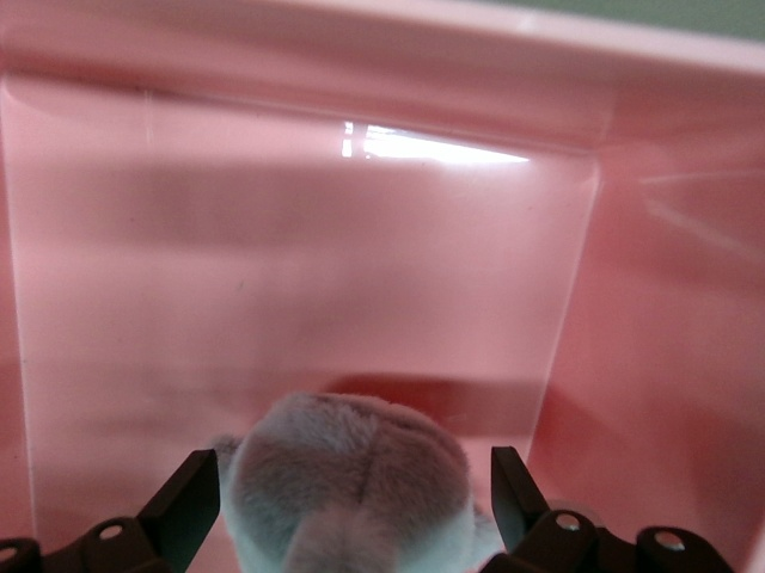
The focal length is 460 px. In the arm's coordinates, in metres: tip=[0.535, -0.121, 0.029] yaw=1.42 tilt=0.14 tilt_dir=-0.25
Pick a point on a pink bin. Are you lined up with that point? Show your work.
Pink bin: pixel (299, 240)
Spot straight below the gripper: (359, 413)
Error right in the image ≈ -0.020 m
Error up in the image ≈ 0.073 m
Image right, in the arm's axes = (cos(yaw), sin(yaw)) = (cos(1.42), sin(1.42)) = (0.150, 0.989)
Image up, in the arm's axes = (-sin(yaw), cos(yaw)) = (-0.989, 0.150)
Move = error right × image right + error up × image up = -0.020 × (0.150, 0.989) + 0.073 × (-0.989, 0.150) = (-0.075, -0.009) m
Target = tip + move = (0.535, -0.121) + (-0.075, -0.009) = (0.460, -0.130) m
Distance to move = √((-0.075)² + (-0.009)²) = 0.076 m
Lined up (within 0.02 m)? 0.076 ≥ 0.02, so no
